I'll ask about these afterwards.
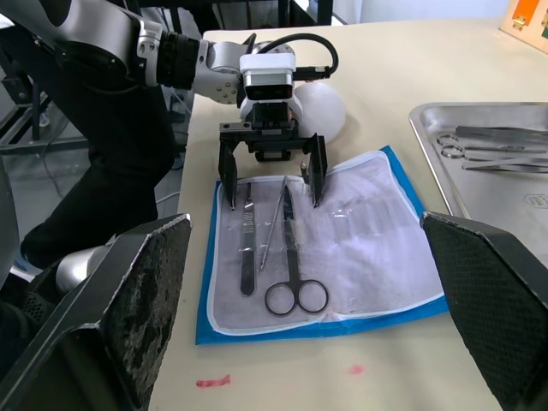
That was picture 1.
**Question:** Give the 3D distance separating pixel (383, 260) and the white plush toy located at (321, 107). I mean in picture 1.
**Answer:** 19.8 centimeters

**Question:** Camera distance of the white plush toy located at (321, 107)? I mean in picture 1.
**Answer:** 37.6 centimeters

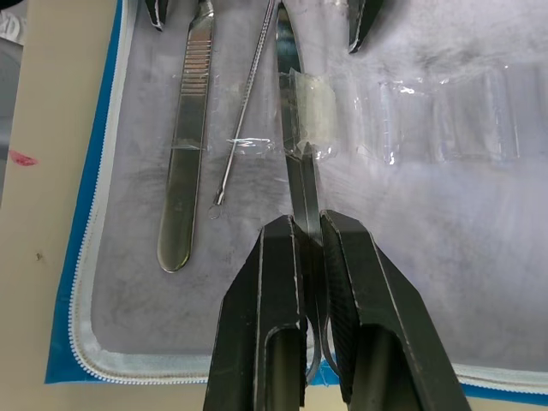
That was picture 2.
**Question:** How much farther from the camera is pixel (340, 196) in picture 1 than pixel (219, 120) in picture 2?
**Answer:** 18.4 centimeters

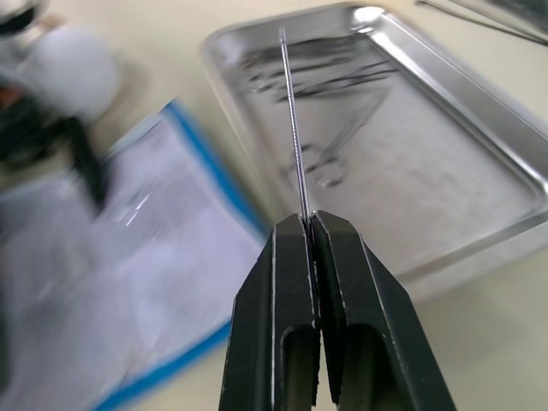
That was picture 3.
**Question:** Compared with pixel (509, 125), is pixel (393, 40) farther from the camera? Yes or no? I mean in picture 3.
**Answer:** yes

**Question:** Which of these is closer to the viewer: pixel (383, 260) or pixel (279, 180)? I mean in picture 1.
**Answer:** pixel (383, 260)

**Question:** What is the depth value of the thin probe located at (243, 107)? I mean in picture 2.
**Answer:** 11.9 centimeters

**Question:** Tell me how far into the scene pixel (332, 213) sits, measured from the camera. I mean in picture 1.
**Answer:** 28.8 centimeters

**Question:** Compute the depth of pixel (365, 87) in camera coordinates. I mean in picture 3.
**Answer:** 31.6 centimeters

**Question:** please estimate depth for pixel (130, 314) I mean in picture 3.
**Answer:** 18.0 centimeters

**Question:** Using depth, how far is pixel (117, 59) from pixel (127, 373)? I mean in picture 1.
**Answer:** 34.4 centimeters

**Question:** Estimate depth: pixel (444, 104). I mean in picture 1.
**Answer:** 40.4 centimeters

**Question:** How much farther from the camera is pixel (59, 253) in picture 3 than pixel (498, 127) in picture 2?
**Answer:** 8.1 centimeters

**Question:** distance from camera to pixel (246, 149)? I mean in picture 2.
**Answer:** 11.6 centimeters

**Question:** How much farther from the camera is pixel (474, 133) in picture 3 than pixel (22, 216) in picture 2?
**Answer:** 16.8 centimeters

